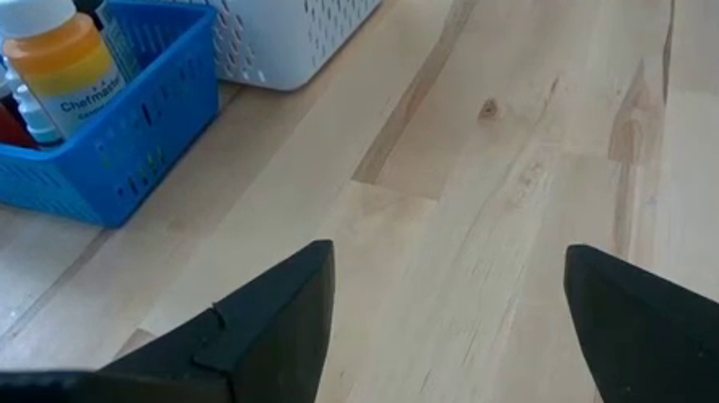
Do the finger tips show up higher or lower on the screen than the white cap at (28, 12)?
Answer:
lower
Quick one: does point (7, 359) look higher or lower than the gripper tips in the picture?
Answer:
lower
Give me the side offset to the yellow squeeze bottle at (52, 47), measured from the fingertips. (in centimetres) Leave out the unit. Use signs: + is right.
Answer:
-14.6
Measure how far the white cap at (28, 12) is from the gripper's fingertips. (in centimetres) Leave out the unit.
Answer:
18.7
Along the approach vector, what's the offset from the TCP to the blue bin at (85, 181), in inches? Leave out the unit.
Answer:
3.7
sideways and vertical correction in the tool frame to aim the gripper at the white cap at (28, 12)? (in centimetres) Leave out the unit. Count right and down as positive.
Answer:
-14.9, -4.5
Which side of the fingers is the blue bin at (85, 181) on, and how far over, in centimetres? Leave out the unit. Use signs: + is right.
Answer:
-13.5
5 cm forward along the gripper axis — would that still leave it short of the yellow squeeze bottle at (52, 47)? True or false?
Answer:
true
